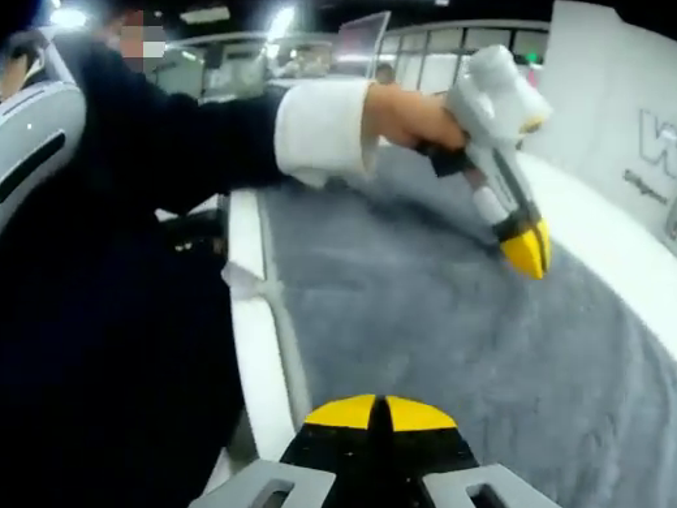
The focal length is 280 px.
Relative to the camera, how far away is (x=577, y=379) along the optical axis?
113mm

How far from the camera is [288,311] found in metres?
0.156

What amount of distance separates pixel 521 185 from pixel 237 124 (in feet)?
0.944

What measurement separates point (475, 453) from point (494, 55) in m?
0.252

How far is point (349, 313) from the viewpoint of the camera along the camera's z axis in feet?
0.518

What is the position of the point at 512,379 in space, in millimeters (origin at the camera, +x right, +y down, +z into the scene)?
(95, 69, 119)

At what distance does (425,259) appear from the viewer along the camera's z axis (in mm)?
207

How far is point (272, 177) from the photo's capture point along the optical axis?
286mm

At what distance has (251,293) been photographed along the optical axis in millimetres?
167

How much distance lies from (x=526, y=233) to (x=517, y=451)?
0.177m

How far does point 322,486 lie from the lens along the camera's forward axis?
0.047 m

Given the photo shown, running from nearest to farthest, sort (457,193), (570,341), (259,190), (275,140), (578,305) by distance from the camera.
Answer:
(570,341) → (578,305) → (275,140) → (259,190) → (457,193)

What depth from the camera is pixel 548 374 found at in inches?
4.72

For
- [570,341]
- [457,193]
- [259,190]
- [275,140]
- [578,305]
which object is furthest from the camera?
[457,193]

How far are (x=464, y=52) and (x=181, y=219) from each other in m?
4.676

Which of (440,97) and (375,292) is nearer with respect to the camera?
(375,292)

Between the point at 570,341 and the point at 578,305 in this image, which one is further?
the point at 578,305

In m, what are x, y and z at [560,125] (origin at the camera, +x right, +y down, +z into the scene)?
(2.012, -1.266, 1.749)

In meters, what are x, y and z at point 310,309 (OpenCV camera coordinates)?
(-0.017, 0.032, 0.159)

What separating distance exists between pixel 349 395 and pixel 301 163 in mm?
212

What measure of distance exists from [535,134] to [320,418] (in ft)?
9.751

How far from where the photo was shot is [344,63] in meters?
0.769

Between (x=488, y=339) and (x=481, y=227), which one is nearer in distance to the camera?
(x=488, y=339)
